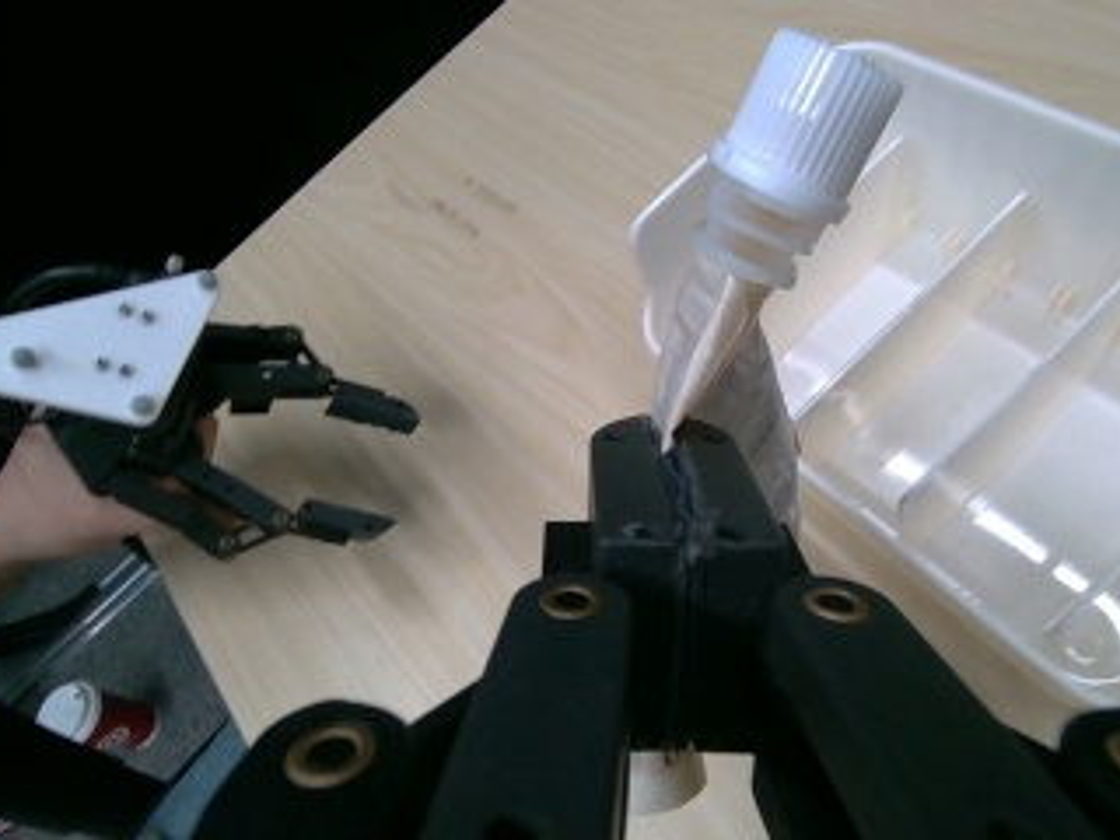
Starting from the centre of the picture, which direction leads away from the red cup, right or left?
=> right
With the camera turned upside down around its lens axis, which side of the white ribbed screw cap seen at (796, 148) would the red cup be on, left or right?
=> right
In a Cartesian frame with y pointing up over the image, would subtracting the y of the white ribbed screw cap seen at (796, 148) from the y of the red cup give a positive or negative number?
=> negative
If a radar at the camera scanned the scene, which of the white ribbed screw cap seen at (796, 148) or the red cup would give the shorter echo delay?
=> the white ribbed screw cap
